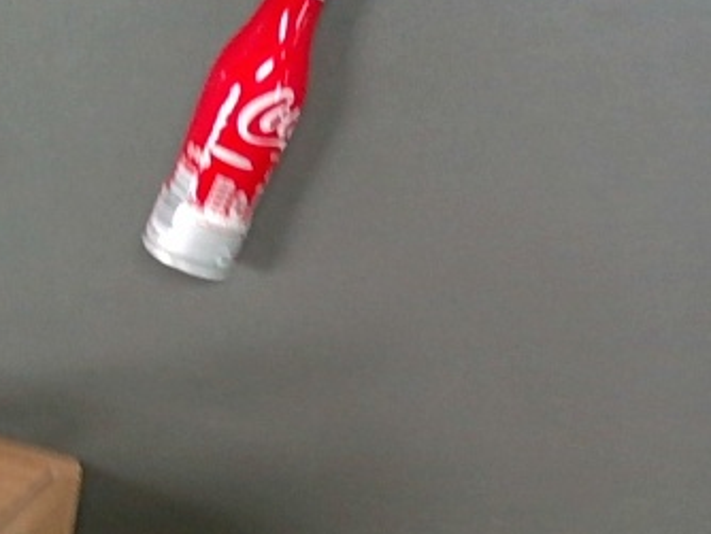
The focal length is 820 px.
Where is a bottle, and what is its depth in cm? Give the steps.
Pixel: (252, 101)
Edges: (205, 89), (293, 127)
Span in the image = √((293 - 205)² + (127 - 89)²) = 96 px
Physical span ≈ 4.9 cm
Depth = focal length · physical span / span in the image = 820 · 4.9 / 96 = 41.9 cm
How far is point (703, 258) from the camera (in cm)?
51.2
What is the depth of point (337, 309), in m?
0.52
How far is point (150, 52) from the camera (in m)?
0.47
